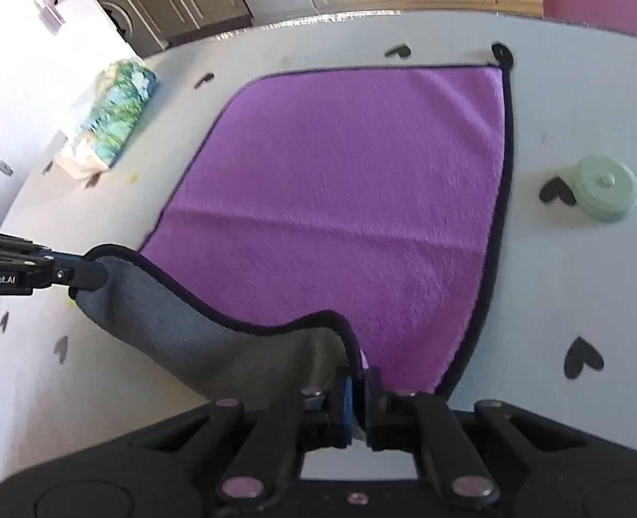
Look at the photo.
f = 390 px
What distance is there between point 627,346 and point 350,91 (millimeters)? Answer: 310 mm
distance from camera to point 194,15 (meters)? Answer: 2.224 m
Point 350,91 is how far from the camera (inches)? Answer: 13.6 in
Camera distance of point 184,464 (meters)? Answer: 0.062 m
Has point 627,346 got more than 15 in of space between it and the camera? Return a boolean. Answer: false
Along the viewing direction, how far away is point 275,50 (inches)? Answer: 17.5 in
